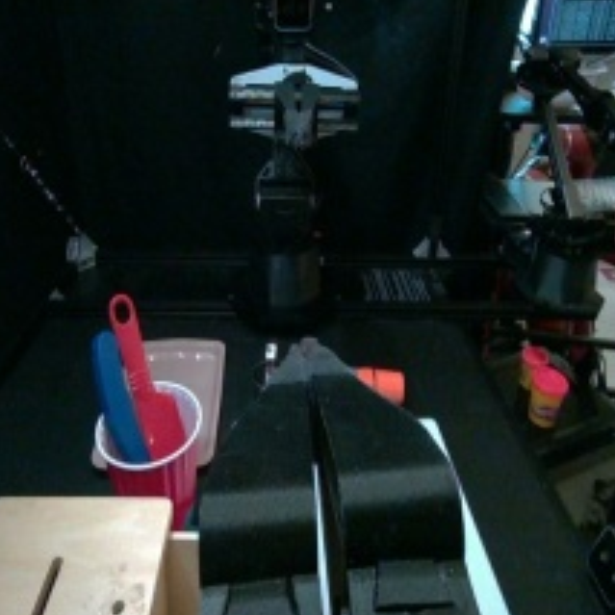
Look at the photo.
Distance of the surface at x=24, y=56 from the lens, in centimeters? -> 70.8 cm
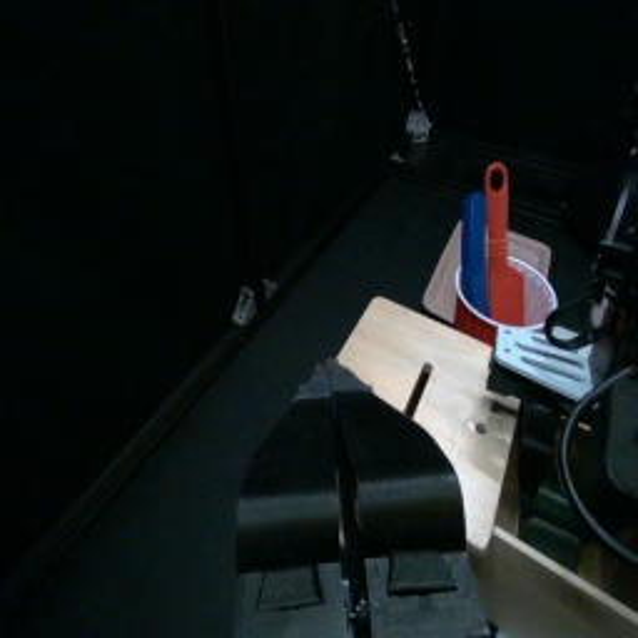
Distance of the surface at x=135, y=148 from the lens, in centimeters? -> 33.6 cm
